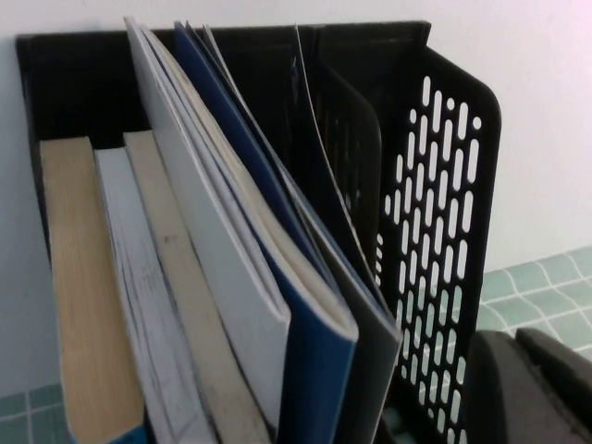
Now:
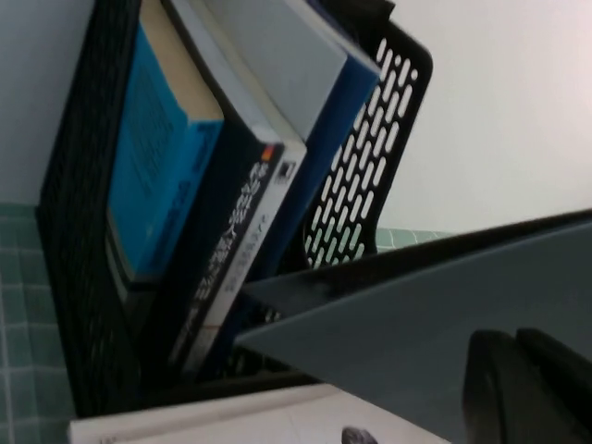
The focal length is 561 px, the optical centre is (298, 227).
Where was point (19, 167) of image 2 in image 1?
[56, 350]
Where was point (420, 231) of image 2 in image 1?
[548, 258]
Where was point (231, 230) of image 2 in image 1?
out of view
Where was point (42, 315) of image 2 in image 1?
out of view
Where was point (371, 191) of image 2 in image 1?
[459, 287]
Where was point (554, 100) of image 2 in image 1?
out of view
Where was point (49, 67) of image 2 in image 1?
[46, 252]
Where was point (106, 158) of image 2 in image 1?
hidden
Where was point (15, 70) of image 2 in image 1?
[11, 267]
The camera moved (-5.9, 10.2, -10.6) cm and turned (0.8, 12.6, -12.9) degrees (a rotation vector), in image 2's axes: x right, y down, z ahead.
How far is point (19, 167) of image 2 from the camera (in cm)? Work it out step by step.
Match in image 1: (56, 350)
Lens distortion: small
With the camera's turn undone = (56, 350) rotated by (-0.8, -12.6, 12.9) degrees = (-136, 295)
Disparity in x = -136 − 19 = -155 px
Pixels from centre = -136 − 298 = -434 px
Depth = (focal length × move right − pixels from centre × move ahead) / disparity = (561 × (-5.9) − (-434) × (-10.6)) / (-155) = (-3309.9 − 4600.4) / (-155) = -7910.3 / (-155) = 51.0 cm
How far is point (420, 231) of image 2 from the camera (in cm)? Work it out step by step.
Match in image 1: (548, 258)
Lens distortion: small
With the camera's turn undone = (548, 258) rotated by (-0.8, -12.6, 12.9) degrees = (400, 302)
Disparity in y = 302 − 231 = 71 px
Pixels from centre = 302 − 227 = 75 px
Depth = (focal length × move down − pixels from centre × move ahead) / disparity = (561 × 10.2 − 75 × (-10.6)) / 71 = (5722.2 − (-795)) / 71 = 6517.2 / 71 = 91.8 cm
